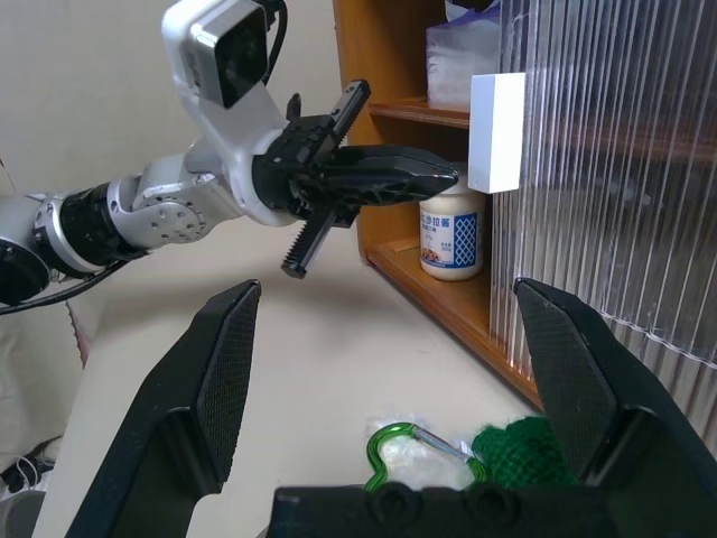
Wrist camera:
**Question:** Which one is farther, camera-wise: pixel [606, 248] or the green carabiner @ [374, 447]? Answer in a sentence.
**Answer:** Looking at pixel [606, 248] and the green carabiner @ [374, 447], the one further back is pixel [606, 248].

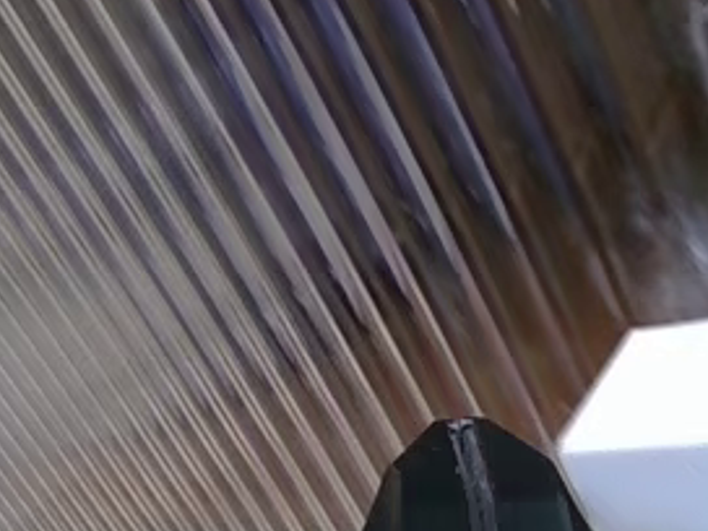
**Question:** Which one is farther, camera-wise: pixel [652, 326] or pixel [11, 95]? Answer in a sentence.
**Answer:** Looking at pixel [652, 326] and pixel [11, 95], the one further back is pixel [11, 95].

